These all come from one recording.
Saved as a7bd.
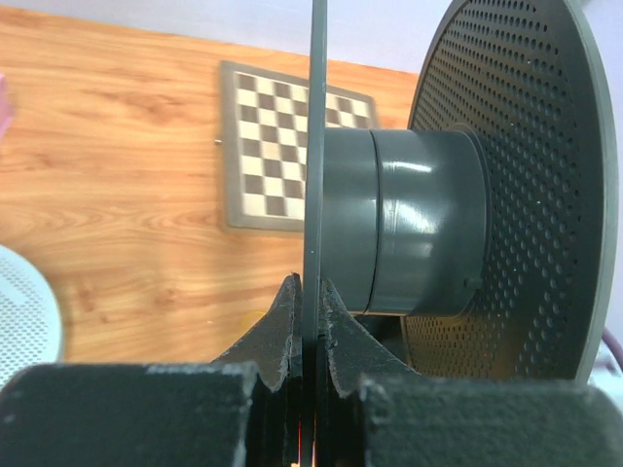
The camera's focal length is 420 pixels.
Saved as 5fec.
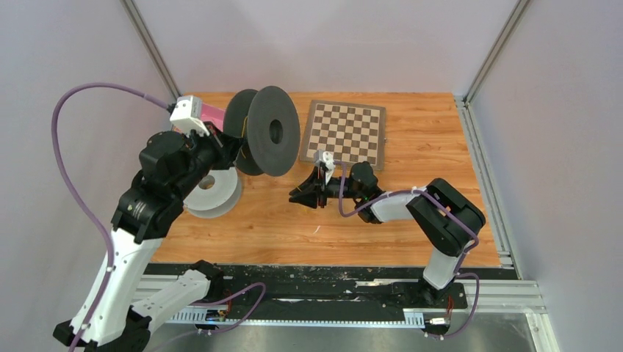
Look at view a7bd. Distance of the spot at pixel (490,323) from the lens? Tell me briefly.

The depth is 13.8 centimetres.

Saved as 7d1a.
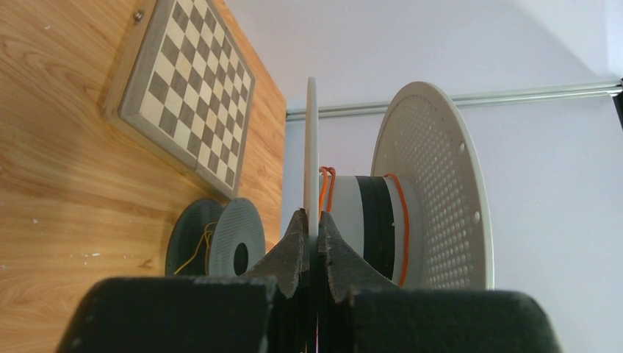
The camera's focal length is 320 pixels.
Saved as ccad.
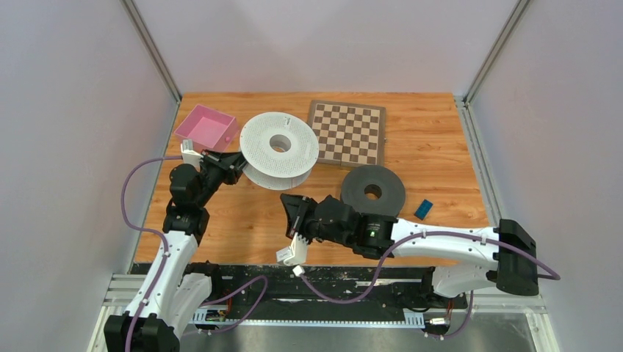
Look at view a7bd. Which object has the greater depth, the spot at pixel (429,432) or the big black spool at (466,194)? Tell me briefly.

The big black spool at (466,194) lies farther out.

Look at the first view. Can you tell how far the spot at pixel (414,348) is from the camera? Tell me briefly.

Estimated at 20.1 centimetres.

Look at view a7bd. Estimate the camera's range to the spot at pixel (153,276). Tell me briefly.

Its depth is about 50.6 centimetres.

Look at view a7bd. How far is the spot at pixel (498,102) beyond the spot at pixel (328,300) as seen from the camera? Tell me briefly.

The spot at pixel (498,102) is farther by 2.6 centimetres.

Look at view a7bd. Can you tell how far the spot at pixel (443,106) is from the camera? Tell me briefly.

19.1 centimetres.

